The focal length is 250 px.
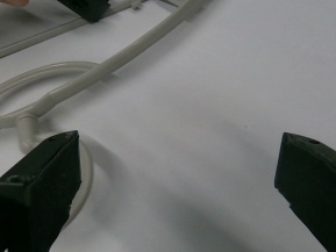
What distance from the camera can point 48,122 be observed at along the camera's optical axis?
0.179 meters

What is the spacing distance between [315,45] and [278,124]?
0.079m

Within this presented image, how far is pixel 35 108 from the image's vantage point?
0.601ft

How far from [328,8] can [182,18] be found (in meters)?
0.120

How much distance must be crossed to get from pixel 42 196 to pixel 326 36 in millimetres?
224

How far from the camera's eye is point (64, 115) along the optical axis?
182 mm

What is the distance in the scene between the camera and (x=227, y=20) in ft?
0.723

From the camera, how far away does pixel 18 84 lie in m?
0.202

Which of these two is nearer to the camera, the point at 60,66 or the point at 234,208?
the point at 234,208

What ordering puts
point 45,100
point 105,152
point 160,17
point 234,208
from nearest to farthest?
point 234,208 → point 105,152 → point 45,100 → point 160,17

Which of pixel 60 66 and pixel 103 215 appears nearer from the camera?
pixel 103 215

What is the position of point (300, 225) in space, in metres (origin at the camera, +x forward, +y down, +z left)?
(0.134, 0.052, -0.068)

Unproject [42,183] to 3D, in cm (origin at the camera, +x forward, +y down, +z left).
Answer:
(6.5, 1.6, 3.4)

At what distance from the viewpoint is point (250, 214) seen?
0.139 m

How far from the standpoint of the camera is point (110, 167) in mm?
159

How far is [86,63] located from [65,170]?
0.145 m

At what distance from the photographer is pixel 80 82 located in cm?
19.0

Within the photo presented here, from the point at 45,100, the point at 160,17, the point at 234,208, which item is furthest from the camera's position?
the point at 160,17

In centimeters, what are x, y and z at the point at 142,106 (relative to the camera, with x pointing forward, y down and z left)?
(18.1, -1.4, 1.9)

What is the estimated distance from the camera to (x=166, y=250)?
0.133 metres

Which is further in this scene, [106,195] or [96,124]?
[96,124]

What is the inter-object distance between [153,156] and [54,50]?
5.48 inches

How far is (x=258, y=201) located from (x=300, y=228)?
0.075ft
